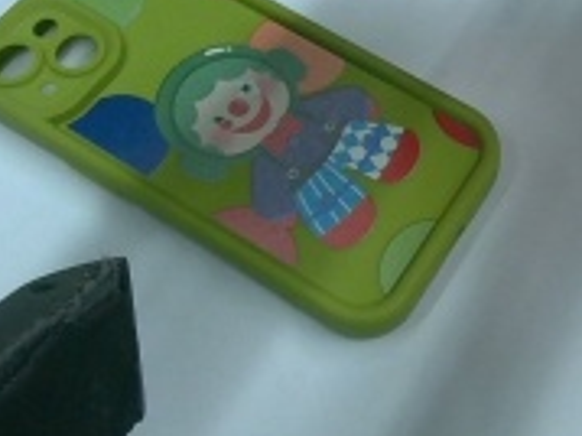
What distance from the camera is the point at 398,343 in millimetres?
191

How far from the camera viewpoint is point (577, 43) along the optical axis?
22.5cm

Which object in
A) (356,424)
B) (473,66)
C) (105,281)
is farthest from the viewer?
(473,66)

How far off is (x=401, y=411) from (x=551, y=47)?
0.425 ft

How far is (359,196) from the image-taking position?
19.7 centimetres

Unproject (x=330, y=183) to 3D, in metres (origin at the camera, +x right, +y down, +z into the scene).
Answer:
(0.012, -0.010, 0.200)

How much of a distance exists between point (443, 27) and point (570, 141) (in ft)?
0.189

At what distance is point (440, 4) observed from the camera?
0.774 ft

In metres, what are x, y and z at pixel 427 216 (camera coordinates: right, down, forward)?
(0.038, 0.000, 0.193)

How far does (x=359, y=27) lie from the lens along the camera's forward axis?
0.235 meters

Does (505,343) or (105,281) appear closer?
(105,281)

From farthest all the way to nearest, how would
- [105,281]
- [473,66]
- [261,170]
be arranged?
1. [473,66]
2. [261,170]
3. [105,281]

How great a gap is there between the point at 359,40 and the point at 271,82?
37 mm

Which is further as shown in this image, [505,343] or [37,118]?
[37,118]

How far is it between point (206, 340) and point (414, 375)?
2.25 inches

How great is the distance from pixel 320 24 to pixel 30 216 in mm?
106

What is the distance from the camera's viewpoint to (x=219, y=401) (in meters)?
0.190

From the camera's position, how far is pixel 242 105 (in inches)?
8.42

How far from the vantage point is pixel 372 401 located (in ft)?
0.607

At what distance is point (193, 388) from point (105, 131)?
0.078 meters

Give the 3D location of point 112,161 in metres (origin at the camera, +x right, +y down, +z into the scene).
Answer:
(-0.049, -0.016, 0.210)

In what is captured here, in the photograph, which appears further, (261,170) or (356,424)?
(261,170)

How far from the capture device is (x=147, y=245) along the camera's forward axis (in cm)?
21.0
